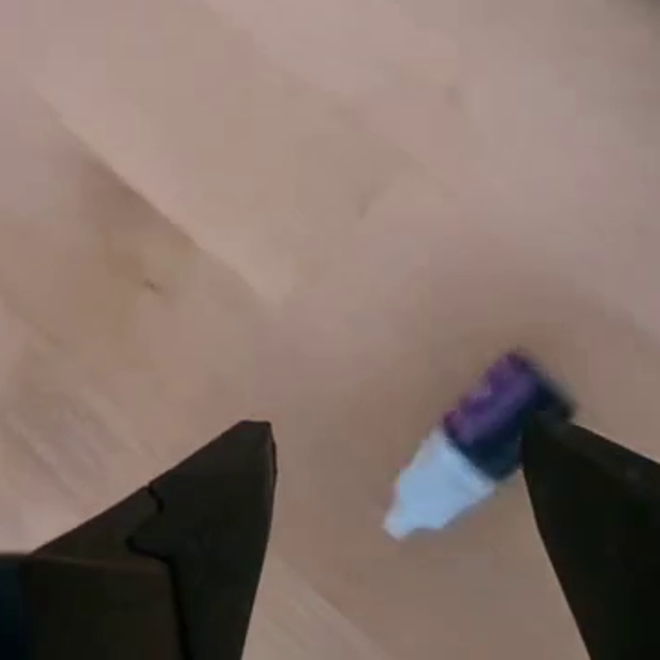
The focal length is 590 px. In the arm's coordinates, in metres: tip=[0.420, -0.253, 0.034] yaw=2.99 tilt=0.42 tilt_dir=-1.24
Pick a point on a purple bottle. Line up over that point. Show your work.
Purple bottle: pixel (470, 451)
Where the gripper would land: (416, 412)
Gap right in the picture ≈ 0.012 m
Gap up in the picture ≈ -0.007 m
Picture right, in the arm's axes = (cos(yaw), sin(yaw)) = (cos(2.99), sin(2.99)) = (-0.989, 0.151)
Picture up, in the arm's axes = (-sin(yaw), cos(yaw)) = (-0.151, -0.989)
Move = gap right × picture right + gap up × picture up = 0.012 × (-0.989, 0.151) + (-0.007) × (-0.151, -0.989) = (-0.011, 0.009) m
Target = tip + move = (0.420, -0.253) + (-0.011, 0.009) = (0.409, -0.244) m
Length of the move = √((-0.011)² + 0.009²) = 0.014 m
Lined up to begin with (within 0.02 m)? 0.014 < 0.02, so yes
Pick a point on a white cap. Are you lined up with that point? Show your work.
White cap: pixel (440, 486)
Where the gripper would land: (416, 412)
Gap right in the picture ≈ 0.006 m
Gap up in the picture ≈ -0.016 m
Picture right, in the arm's axes = (cos(yaw), sin(yaw)) = (cos(2.99), sin(2.99)) = (-0.989, 0.151)
Picture up, in the arm's axes = (-sin(yaw), cos(yaw)) = (-0.151, -0.989)
Move = gap right × picture right + gap up × picture up = 0.006 × (-0.989, 0.151) + (-0.016) × (-0.151, -0.989) = (-0.004, 0.017) m
Target = tip + move = (0.420, -0.253) + (-0.004, 0.017) = (0.416, -0.236) m
Length of the move = √((-0.004)² + 0.017²) = 0.017 m
Lined up (within 0.02 m)? 0.017 < 0.02, so yes
